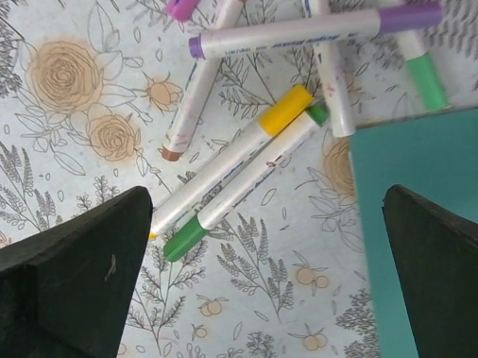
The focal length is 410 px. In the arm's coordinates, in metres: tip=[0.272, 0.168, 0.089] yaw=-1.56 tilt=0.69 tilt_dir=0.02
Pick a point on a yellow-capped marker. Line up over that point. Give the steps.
Yellow-capped marker: pixel (266, 126)
Spot straight below the gripper: (269, 153)
Offset right in the picture ≈ -0.001 m
Offset up in the picture ≈ 0.015 m
Picture right, in the arm's axes = (cos(yaw), sin(yaw)) = (cos(-1.56), sin(-1.56)) = (0.011, -1.000)
Picture up, in the arm's axes = (-sin(yaw), cos(yaw)) = (1.000, 0.011)
Move = offset right * picture right + offset up * picture up = -0.001 * (0.011, -1.000) + 0.015 * (1.000, 0.011) = (0.015, 0.001) m
Goal = tip + move = (0.272, 0.168) + (0.015, 0.001) = (0.287, 0.169) m
Distance to move = sqrt(0.015^2 + 0.001^2) = 0.015 m
Lined up before the move (within 0.02 m)? 0.015 < 0.02, so yes
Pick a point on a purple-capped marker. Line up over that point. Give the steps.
Purple-capped marker: pixel (361, 24)
Spot straight below the gripper: (269, 153)
Offset right in the picture ≈ 0.045 m
Offset up in the picture ≈ 0.066 m
Picture right, in the arm's axes = (cos(yaw), sin(yaw)) = (cos(-1.56), sin(-1.56)) = (0.011, -1.000)
Picture up, in the arm's axes = (-sin(yaw), cos(yaw)) = (1.000, 0.011)
Move = offset right * picture right + offset up * picture up = 0.045 * (0.011, -1.000) + 0.066 * (1.000, 0.011) = (0.066, -0.044) m
Goal = tip + move = (0.272, 0.168) + (0.066, -0.044) = (0.338, 0.124) m
Distance to move = sqrt(0.066^2 + (-0.044)^2) = 0.079 m
Lined up before the move (within 0.02 m)? 0.079 >= 0.02, so no
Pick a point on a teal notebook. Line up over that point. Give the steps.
Teal notebook: pixel (431, 153)
Spot straight below the gripper: (269, 153)
Offset right in the picture ≈ 0.090 m
Offset up in the picture ≈ -0.002 m
Picture right, in the arm's axes = (cos(yaw), sin(yaw)) = (cos(-1.56), sin(-1.56)) = (0.011, -1.000)
Picture up, in the arm's axes = (-sin(yaw), cos(yaw)) = (1.000, 0.011)
Move = offset right * picture right + offset up * picture up = 0.090 * (0.011, -1.000) + (-0.002) * (1.000, 0.011) = (-0.001, -0.090) m
Goal = tip + move = (0.272, 0.168) + (-0.001, -0.090) = (0.271, 0.078) m
Distance to move = sqrt((-0.001)^2 + (-0.090)^2) = 0.090 m
Lined up before the move (within 0.02 m)? 0.090 >= 0.02, so no
